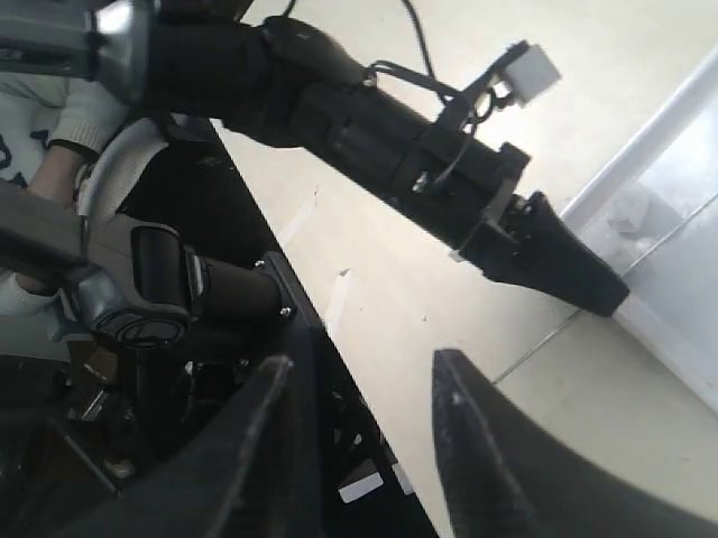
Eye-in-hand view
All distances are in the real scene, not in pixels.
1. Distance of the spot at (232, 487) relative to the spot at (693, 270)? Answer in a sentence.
The actual distance between the spot at (693, 270) and the spot at (232, 487) is close to 334 mm.
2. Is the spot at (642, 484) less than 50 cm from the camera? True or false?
True
